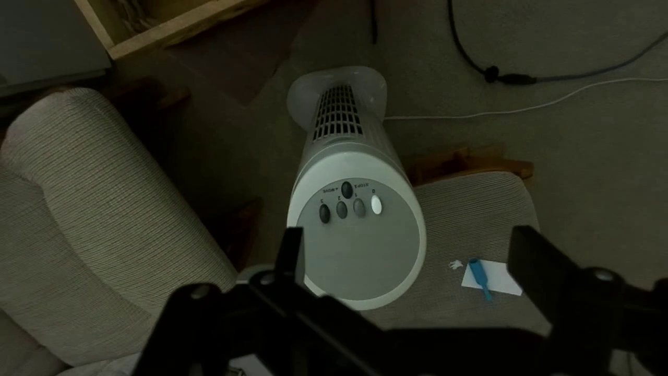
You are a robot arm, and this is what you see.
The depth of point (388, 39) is 1.001 meters.
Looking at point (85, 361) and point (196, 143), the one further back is point (196, 143).
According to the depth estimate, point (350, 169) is 0.382 meters from the camera.
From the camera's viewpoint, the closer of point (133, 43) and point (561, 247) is point (133, 43).
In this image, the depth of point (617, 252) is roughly 1.271 meters.
